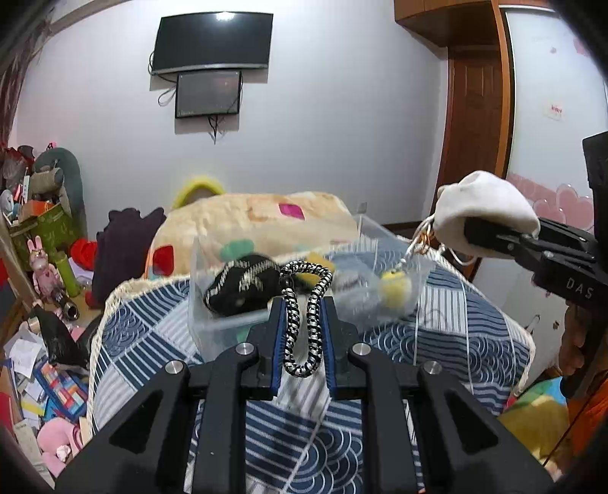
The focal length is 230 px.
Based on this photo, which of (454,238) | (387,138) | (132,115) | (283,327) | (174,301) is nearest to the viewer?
(283,327)

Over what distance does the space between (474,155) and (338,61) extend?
139.8 cm

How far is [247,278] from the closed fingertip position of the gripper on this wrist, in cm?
9.2

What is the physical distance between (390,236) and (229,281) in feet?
0.701

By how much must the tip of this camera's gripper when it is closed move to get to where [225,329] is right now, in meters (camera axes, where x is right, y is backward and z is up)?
(-0.061, -0.035, -0.030)

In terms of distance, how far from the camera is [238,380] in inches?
2.49

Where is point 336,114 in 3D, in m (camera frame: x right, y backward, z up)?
(0.230, -1.494, 0.950)

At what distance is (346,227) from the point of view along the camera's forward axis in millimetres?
365

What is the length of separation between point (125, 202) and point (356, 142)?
174.1 cm

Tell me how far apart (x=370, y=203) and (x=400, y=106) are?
0.922m

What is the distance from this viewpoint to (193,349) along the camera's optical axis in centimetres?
21.8

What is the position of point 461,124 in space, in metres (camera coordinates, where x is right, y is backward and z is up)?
(1.477, -1.602, 1.137)

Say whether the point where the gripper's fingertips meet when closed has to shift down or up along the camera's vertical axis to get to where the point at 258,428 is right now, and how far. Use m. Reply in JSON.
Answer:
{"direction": "down", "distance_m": 0.119}

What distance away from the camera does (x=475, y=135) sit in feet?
4.900

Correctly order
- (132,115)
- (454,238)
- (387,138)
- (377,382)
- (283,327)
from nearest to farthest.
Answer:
(377,382)
(283,327)
(454,238)
(132,115)
(387,138)

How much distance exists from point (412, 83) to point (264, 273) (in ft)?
7.301

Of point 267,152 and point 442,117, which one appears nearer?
point 267,152

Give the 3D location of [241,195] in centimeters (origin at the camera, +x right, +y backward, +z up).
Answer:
(-23.3, -83.7, 18.9)

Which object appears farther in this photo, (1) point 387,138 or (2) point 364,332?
(1) point 387,138

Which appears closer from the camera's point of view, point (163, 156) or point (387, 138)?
point (163, 156)

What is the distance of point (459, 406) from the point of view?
47 mm

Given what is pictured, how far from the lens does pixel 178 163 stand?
126.8 cm

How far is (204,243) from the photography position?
0.946 feet

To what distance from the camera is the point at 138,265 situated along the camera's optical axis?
1.794 ft

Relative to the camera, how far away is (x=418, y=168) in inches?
78.89

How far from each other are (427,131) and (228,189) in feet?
6.178

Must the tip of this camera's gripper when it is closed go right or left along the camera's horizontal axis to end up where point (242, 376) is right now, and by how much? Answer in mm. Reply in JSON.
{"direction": "left", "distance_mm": 21}
